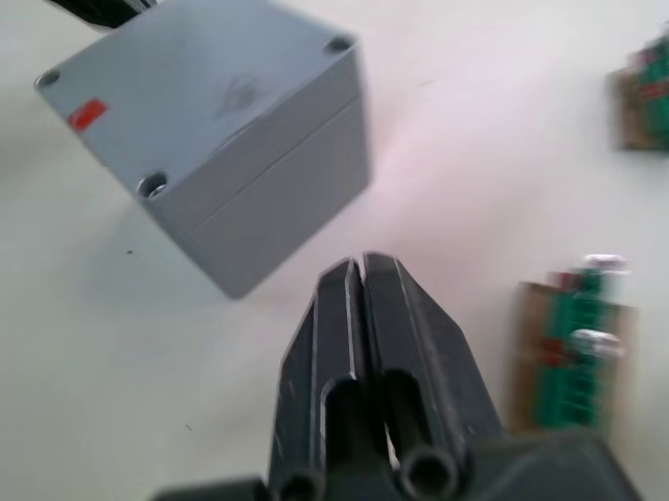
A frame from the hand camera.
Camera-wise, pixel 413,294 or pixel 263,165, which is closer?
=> Pixel 413,294.
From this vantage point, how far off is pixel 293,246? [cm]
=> It's 14.3 centimetres away.
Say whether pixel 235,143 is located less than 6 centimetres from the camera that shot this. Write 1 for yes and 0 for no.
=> 0
